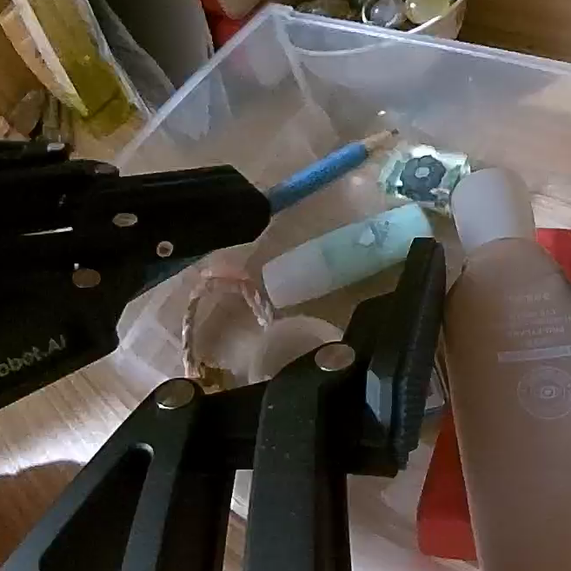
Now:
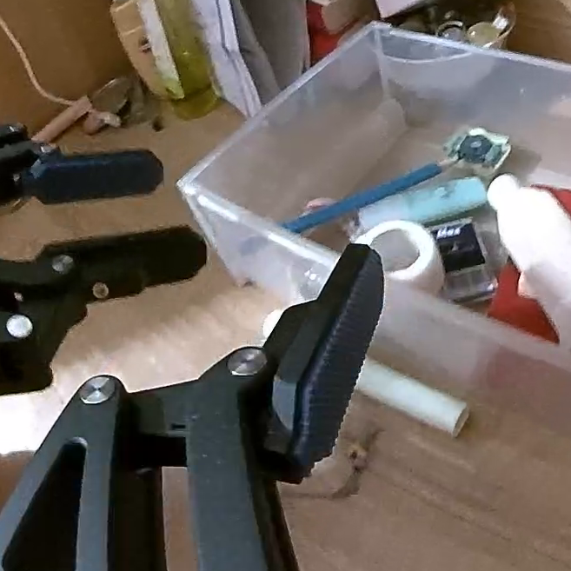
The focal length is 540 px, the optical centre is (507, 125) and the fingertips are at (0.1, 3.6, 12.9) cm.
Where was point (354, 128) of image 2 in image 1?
[274, 142]
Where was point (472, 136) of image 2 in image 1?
[416, 158]
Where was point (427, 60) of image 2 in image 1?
[347, 51]
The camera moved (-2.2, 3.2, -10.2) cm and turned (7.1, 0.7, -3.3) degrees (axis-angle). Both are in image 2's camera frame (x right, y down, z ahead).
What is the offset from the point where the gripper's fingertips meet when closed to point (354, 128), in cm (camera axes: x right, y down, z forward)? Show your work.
Match in image 1: (274, 142)
Lens distortion: too large to triangulate
Depth by eye ≈ 32.9 cm
Right of the camera ≈ -9.6 cm
Down from the camera ≈ 0.1 cm
Offset = (right, down, depth) - fingertips = (-9.6, 0.1, 32.9) - (0.1, 3.6, 12.9) = (-9.7, -3.5, 20.0) cm
Would the fingertips close on that exact spot? no
